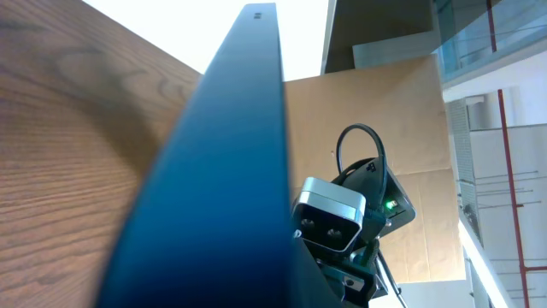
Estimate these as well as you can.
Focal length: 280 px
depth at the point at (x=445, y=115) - 95.0 cm.
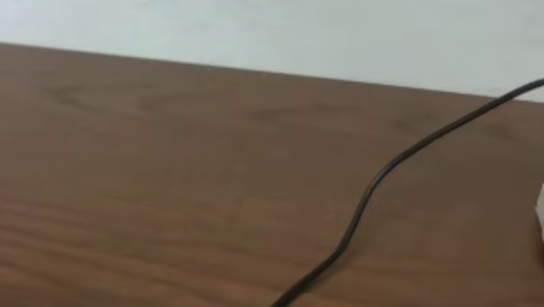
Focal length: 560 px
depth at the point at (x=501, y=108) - 55.8 cm.
